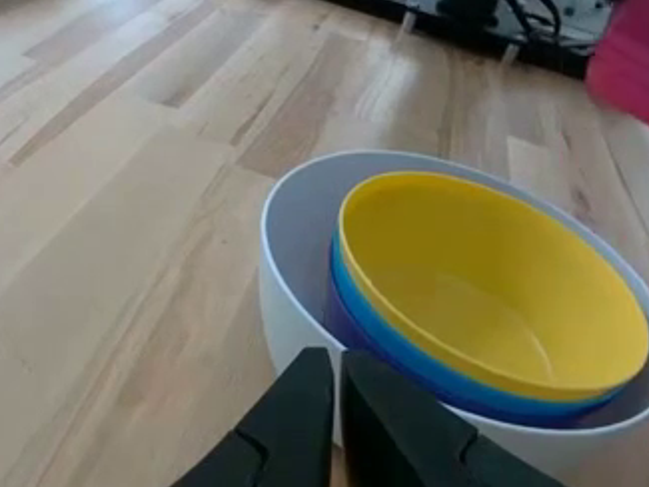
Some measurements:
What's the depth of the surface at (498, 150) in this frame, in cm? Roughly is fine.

Depth: 50 centimetres.

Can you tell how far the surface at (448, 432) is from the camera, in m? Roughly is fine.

Around 0.07 metres.

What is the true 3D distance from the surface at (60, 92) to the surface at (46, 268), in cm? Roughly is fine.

Around 17 centimetres.

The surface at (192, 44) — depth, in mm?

I'd say 516 millimetres.

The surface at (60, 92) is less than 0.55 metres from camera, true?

yes

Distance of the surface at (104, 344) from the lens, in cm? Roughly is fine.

That's 25 centimetres.

